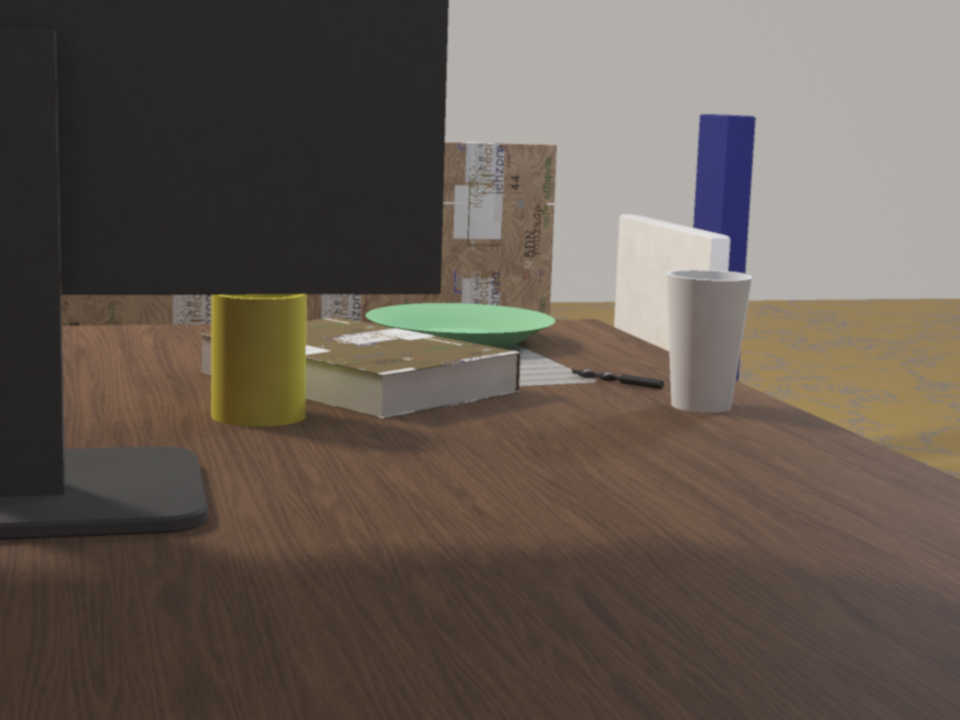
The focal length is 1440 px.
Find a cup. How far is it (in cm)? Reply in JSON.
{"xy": [705, 336], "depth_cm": 117.0}
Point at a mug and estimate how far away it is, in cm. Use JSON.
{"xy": [258, 359], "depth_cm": 107.8}
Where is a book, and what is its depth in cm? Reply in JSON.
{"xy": [396, 369], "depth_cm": 114.1}
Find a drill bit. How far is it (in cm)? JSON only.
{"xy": [622, 378], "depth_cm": 129.1}
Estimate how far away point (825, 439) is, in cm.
110.6
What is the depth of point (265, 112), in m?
0.870
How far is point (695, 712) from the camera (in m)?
0.604
